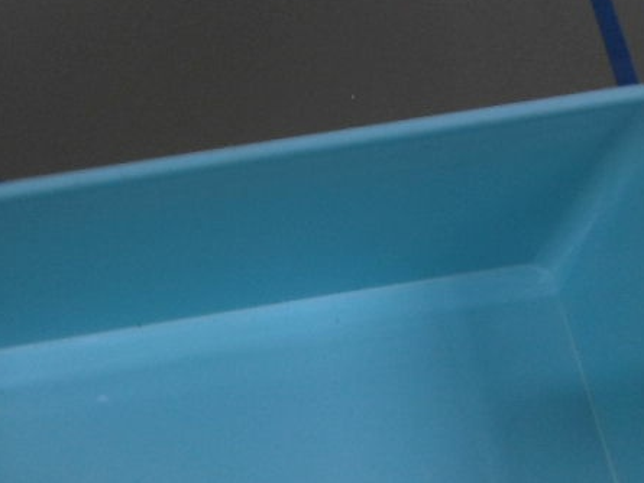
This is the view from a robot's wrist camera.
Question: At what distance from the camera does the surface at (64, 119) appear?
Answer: Depth: 31.4 centimetres.

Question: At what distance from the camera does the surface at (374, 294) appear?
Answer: Depth: 27.8 centimetres.

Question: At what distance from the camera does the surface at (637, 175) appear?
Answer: Depth: 22.1 centimetres.

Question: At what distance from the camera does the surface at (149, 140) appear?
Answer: Depth: 30.9 centimetres.

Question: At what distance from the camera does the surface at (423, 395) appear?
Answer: Depth: 26.1 centimetres.

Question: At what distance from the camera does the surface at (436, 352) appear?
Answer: Depth: 26.8 centimetres.

